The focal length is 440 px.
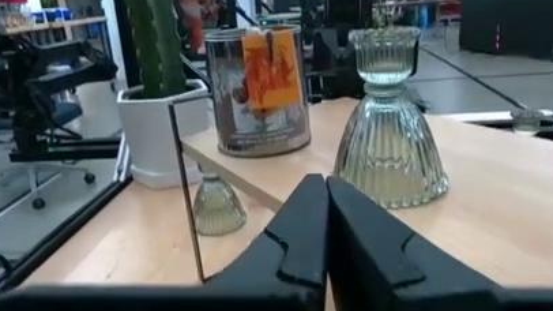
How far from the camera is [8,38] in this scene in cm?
76.2

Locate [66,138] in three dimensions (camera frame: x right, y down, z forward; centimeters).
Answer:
(-41.1, -3.4, 87.4)

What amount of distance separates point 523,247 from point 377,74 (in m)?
0.110

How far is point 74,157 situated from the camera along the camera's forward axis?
844mm

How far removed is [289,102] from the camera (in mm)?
317

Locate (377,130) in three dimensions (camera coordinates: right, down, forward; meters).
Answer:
(0.057, -0.014, 0.249)

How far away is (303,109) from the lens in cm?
33.4

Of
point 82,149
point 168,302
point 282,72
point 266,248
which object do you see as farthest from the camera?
point 82,149

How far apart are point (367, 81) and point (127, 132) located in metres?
0.496

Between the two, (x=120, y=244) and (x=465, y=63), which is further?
(x=465, y=63)

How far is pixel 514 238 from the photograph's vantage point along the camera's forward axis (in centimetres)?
20.3

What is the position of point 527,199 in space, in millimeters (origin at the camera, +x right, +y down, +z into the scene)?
(134, 23, 234)

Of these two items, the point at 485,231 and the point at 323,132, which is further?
the point at 323,132

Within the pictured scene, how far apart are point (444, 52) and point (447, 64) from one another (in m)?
0.780

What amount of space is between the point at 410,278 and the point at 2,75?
33.31 inches

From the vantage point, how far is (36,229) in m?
2.300

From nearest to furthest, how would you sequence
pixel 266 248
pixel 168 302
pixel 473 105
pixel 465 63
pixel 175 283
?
pixel 168 302 < pixel 266 248 < pixel 175 283 < pixel 473 105 < pixel 465 63

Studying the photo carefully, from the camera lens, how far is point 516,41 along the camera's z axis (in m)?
4.803

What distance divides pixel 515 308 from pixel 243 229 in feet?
1.676

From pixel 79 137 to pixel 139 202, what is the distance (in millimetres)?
324

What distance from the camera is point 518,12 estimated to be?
15.407 feet

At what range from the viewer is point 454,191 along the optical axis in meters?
0.253

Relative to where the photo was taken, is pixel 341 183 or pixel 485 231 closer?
pixel 341 183
